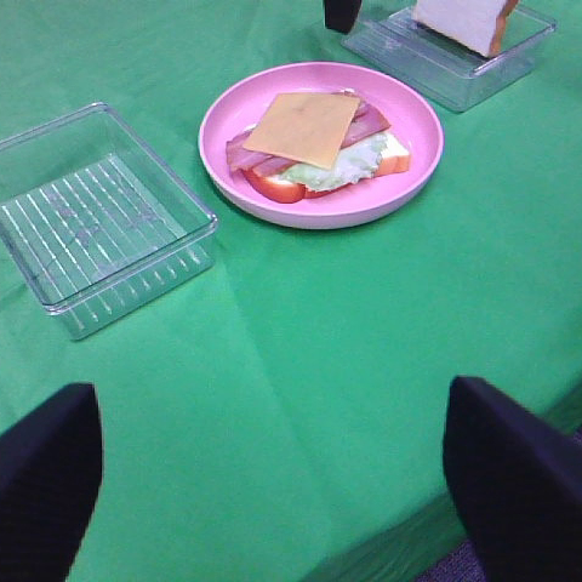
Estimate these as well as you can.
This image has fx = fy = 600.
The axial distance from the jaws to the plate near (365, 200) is 0.38 meters.
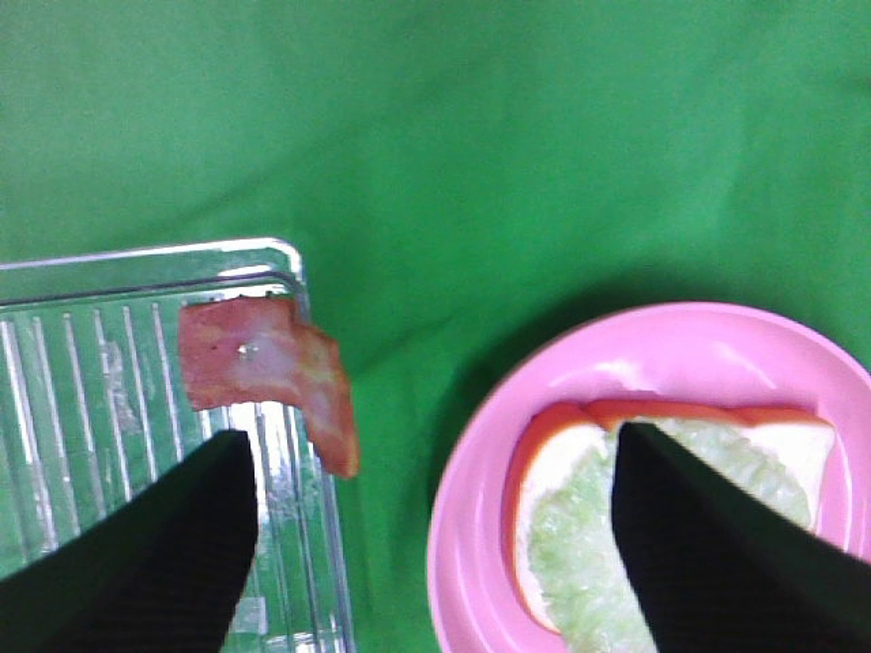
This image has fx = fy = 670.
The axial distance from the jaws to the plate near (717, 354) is 0.15 meters.
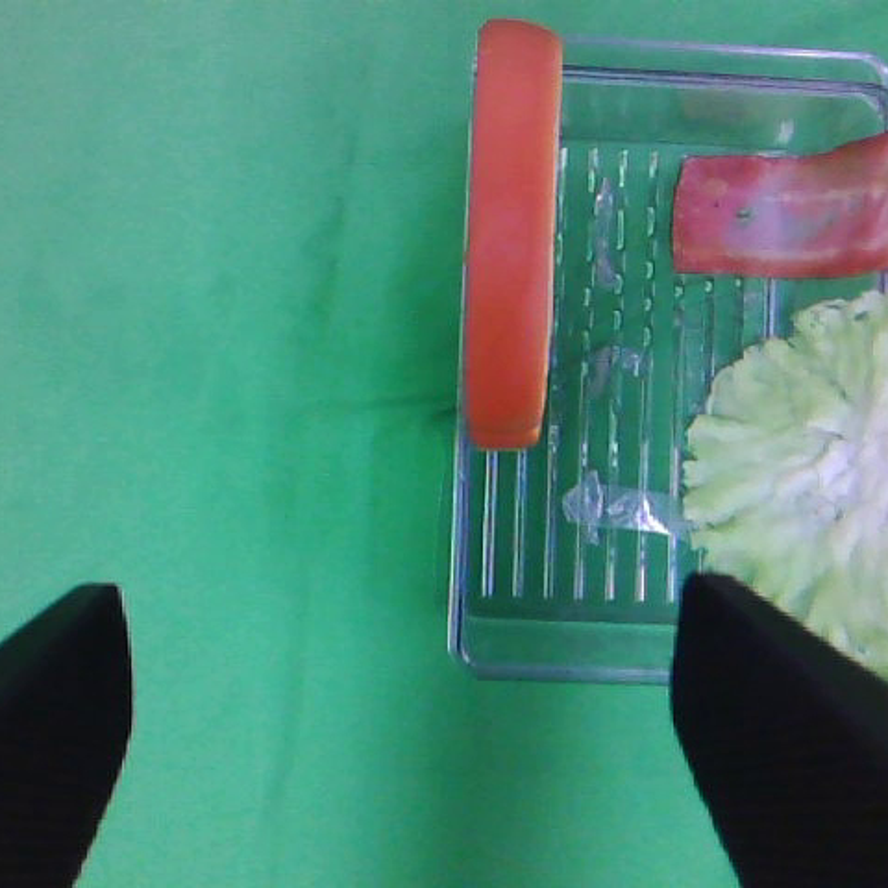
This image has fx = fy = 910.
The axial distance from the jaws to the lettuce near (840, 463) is 0.17 meters.
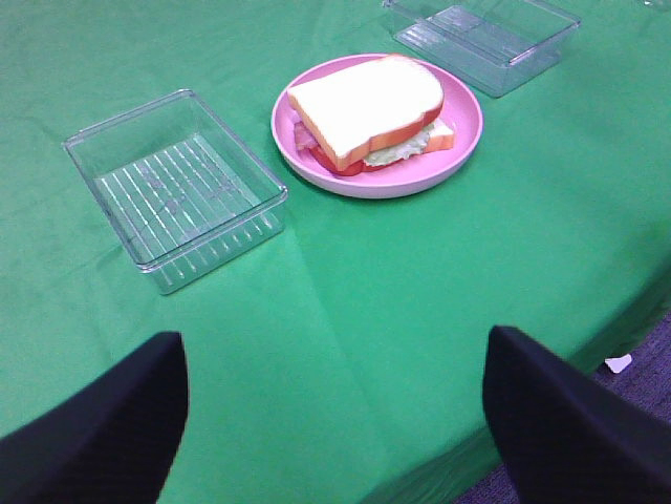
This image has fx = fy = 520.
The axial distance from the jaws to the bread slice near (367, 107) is 0.40 meters.
